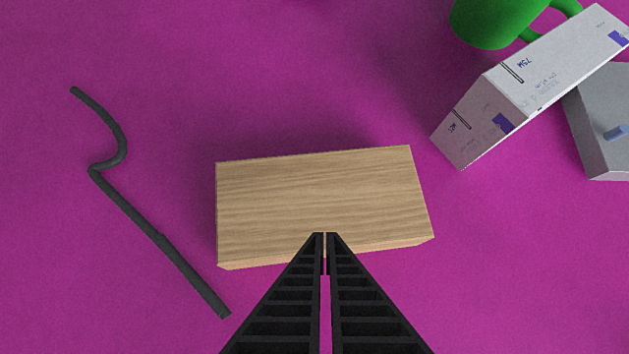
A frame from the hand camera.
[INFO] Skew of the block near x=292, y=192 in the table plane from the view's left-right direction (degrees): 8
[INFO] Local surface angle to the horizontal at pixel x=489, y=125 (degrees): 90
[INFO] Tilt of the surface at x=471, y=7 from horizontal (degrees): 86
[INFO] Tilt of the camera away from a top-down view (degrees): 22
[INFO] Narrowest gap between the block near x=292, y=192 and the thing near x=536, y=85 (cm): 3.5
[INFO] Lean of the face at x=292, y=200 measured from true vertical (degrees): 90
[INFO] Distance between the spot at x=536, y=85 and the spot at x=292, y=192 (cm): 14.6
